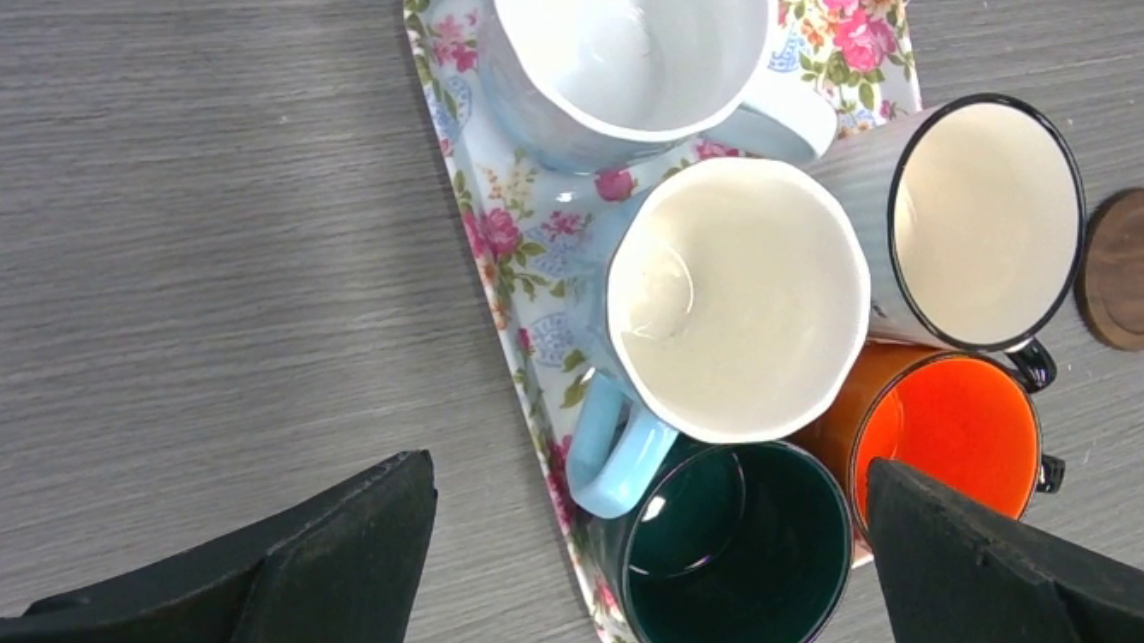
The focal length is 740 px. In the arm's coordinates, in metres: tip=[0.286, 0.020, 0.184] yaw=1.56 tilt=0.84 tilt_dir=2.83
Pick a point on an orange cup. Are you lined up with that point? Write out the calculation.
Orange cup: pixel (929, 409)
Going straight down, the gripper lands at: (530, 391)
Gap right in the image ≈ 0.164 m
Gap up in the image ≈ -0.010 m
Image right, in the arm's axes = (cos(yaw), sin(yaw)) = (cos(1.56), sin(1.56)) = (0.011, 1.000)
Image up, in the arm's axes = (-sin(yaw), cos(yaw)) = (-1.000, 0.011)
Move = gap right × image right + gap up × image up = 0.164 × (0.011, 1.000) + (-0.010) × (-1.000, 0.011) = (0.012, 0.164) m
Goal = tip + move = (0.286, 0.020) + (0.012, 0.164) = (0.298, 0.184) m
Length of the move = √(0.012² + 0.164²) = 0.164 m
Lined up (within 0.02 m)? 0.164 ≥ 0.02, so no
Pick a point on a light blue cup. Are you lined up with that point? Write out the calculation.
Light blue cup: pixel (717, 289)
Going straight down, the gripper lands at: (530, 391)
Gap right in the image ≈ 0.068 m
Gap up in the image ≈ 0.041 m
Image right, in the arm's axes = (cos(yaw), sin(yaw)) = (cos(1.56), sin(1.56)) = (0.011, 1.000)
Image up, in the arm's axes = (-sin(yaw), cos(yaw)) = (-1.000, 0.011)
Move = gap right × image right + gap up × image up = 0.068 × (0.011, 1.000) + 0.041 × (-1.000, 0.011) = (-0.040, 0.068) m
Goal = tip + move = (0.286, 0.020) + (-0.040, 0.068) = (0.246, 0.088) m
Length of the move = √((-0.040)² + 0.068²) = 0.079 m
Lined up (within 0.02 m)? 0.079 ≥ 0.02, so no
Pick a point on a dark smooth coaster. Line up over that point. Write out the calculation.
Dark smooth coaster: pixel (1141, 276)
Going straight down, the gripper lands at: (530, 391)
Gap right in the image ≈ 0.340 m
Gap up in the image ≈ 0.053 m
Image right, in the arm's axes = (cos(yaw), sin(yaw)) = (cos(1.56), sin(1.56)) = (0.011, 1.000)
Image up, in the arm's axes = (-sin(yaw), cos(yaw)) = (-1.000, 0.011)
Move = gap right × image right + gap up × image up = 0.340 × (0.011, 1.000) + 0.053 × (-1.000, 0.011) = (-0.049, 0.341) m
Goal = tip + move = (0.286, 0.020) + (-0.049, 0.341) = (0.237, 0.361) m
Length of the move = √((-0.049)² + 0.341²) = 0.345 m
Already lined up (within 0.02 m)? 0.345 ≥ 0.02, so no
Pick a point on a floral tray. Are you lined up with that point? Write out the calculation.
Floral tray: pixel (525, 204)
Going straight down, the gripper lands at: (530, 391)
Gap right in the image ≈ -0.001 m
Gap up in the image ≈ 0.076 m
Image right, in the arm's axes = (cos(yaw), sin(yaw)) = (cos(1.56), sin(1.56)) = (0.011, 1.000)
Image up, in the arm's axes = (-sin(yaw), cos(yaw)) = (-1.000, 0.011)
Move = gap right × image right + gap up × image up = -0.001 × (0.011, 1.000) + 0.076 × (-1.000, 0.011) = (-0.076, 0.000) m
Goal = tip + move = (0.286, 0.020) + (-0.076, 0.000) = (0.210, 0.020) m
Length of the move = √((-0.076)² + 0.000²) = 0.076 m
Lined up (within 0.02 m)? 0.076 ≥ 0.02, so no
